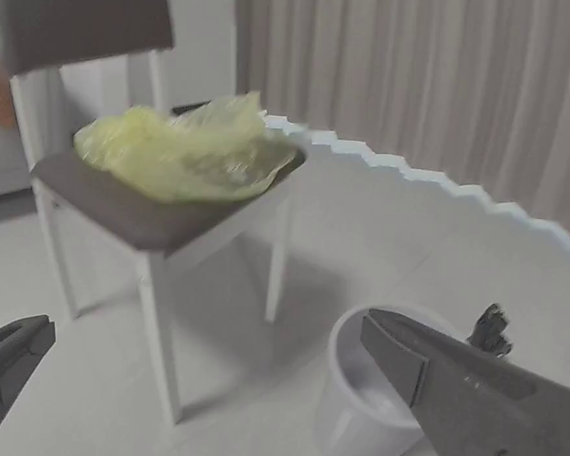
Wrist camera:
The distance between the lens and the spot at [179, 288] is 90 centimeters.
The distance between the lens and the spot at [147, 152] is 44 centimeters.
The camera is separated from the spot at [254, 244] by 109 centimeters.
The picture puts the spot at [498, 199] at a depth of 143 centimeters.
